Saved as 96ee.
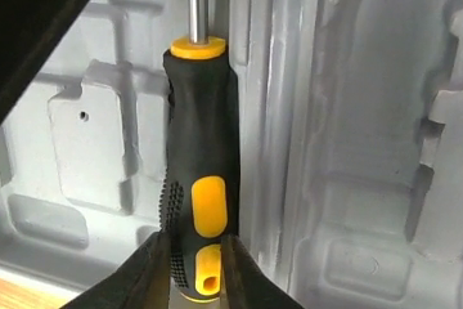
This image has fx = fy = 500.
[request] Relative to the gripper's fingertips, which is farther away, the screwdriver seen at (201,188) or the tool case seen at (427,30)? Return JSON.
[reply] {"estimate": "tool case"}
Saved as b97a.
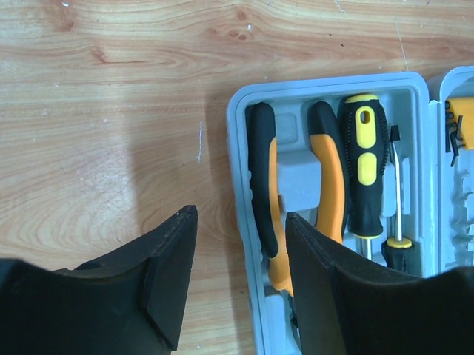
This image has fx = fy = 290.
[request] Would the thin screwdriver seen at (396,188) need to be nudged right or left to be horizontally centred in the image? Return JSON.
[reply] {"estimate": "left"}
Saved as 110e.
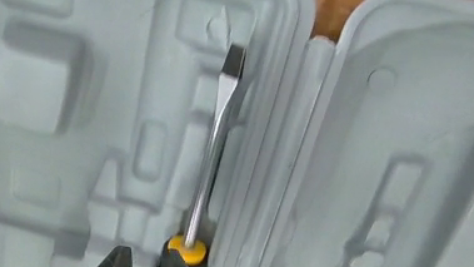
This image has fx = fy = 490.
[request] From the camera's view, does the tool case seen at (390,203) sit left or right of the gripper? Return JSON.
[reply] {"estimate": "right"}
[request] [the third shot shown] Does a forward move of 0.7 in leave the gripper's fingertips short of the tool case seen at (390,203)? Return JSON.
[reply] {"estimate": true}
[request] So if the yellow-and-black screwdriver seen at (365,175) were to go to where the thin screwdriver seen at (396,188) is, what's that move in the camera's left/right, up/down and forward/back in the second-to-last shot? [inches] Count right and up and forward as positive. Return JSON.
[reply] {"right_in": 1.0, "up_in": -0.3, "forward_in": 0.6}
